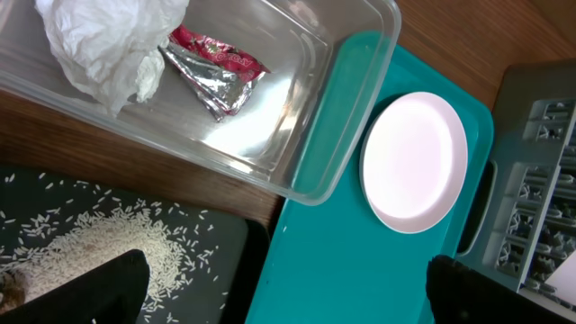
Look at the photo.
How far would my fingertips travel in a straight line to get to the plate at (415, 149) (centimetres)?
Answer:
About 35.4 cm.
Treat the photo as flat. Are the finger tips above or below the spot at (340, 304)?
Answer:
Above.
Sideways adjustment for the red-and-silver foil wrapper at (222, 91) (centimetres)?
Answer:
Left: 6.1 cm.
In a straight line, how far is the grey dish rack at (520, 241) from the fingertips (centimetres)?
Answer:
About 43.1 cm.
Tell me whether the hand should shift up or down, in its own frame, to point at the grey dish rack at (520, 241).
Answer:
Down.
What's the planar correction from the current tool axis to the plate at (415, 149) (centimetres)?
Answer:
Right: 17.3 cm / down: 8.7 cm.
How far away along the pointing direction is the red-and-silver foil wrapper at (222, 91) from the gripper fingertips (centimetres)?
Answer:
About 20.3 cm.
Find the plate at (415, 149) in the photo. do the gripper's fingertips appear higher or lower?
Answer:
Lower.
